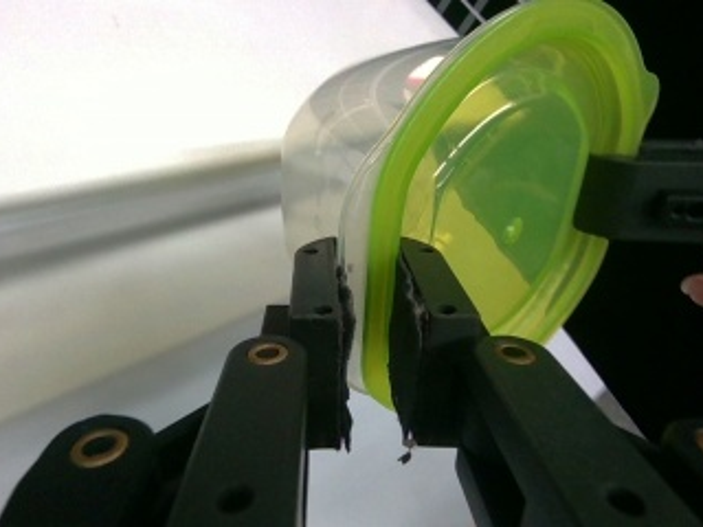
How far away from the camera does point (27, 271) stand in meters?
0.298

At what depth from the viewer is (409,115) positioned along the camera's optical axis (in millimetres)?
98

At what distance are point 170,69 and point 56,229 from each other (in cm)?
22.6

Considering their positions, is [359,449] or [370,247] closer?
[370,247]

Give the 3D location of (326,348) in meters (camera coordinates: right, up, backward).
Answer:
(-0.004, -0.014, -0.077)

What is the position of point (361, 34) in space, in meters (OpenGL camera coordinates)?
(0.013, 0.331, -0.688)

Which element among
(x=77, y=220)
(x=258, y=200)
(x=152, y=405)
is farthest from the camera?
(x=258, y=200)

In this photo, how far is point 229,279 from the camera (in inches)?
14.53

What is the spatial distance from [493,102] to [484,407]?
9.5 centimetres

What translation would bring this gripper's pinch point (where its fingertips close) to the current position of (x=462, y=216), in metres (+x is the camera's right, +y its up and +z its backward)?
(0.032, 0.022, -0.035)

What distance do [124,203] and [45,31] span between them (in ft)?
0.672

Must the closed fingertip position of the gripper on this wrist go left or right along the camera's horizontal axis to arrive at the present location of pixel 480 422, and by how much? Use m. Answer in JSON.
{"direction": "right", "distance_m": 0.018}

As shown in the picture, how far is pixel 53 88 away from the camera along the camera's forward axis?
387 mm

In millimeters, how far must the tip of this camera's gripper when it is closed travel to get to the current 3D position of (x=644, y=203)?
113

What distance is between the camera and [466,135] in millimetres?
135

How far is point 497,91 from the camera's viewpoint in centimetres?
13.1

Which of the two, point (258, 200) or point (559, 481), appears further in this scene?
point (258, 200)

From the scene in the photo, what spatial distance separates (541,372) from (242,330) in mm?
319

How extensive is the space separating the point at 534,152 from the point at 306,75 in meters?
0.472

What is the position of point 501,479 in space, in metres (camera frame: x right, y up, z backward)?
(0.020, -0.029, -0.066)

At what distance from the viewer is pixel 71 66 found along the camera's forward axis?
1.340 ft

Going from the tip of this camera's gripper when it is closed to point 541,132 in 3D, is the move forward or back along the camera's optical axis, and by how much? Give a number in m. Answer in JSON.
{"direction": "forward", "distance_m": 0.034}

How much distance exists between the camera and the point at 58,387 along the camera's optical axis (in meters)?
0.275

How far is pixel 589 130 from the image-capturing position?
160 millimetres

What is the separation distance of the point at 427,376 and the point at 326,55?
1.996 ft

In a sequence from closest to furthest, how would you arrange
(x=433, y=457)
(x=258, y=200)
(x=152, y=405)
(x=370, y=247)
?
(x=370, y=247)
(x=152, y=405)
(x=433, y=457)
(x=258, y=200)

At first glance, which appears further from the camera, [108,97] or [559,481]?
[108,97]
